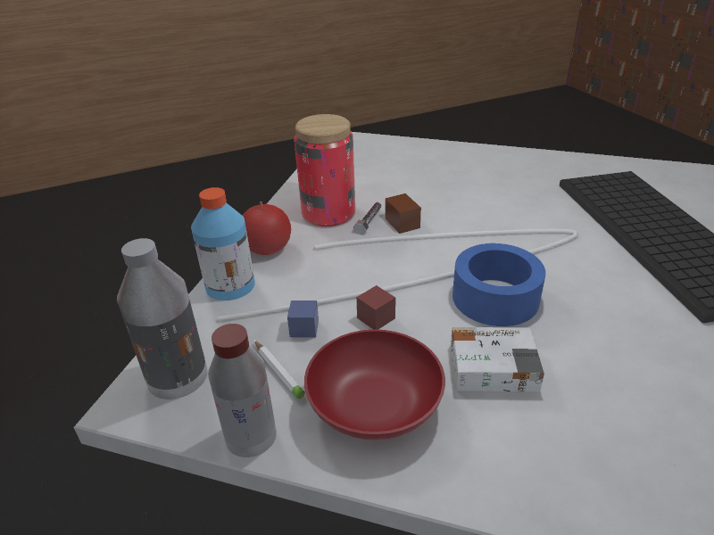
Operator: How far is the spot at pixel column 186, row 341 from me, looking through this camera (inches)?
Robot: 23 inches
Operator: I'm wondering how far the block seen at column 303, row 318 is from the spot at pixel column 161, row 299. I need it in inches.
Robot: 7 inches
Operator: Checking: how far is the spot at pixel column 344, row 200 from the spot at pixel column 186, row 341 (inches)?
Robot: 14 inches
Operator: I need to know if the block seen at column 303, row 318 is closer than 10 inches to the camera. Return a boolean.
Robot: False
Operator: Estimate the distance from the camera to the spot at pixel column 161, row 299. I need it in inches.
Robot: 21 inches
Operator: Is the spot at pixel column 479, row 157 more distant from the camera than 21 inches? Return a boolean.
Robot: True
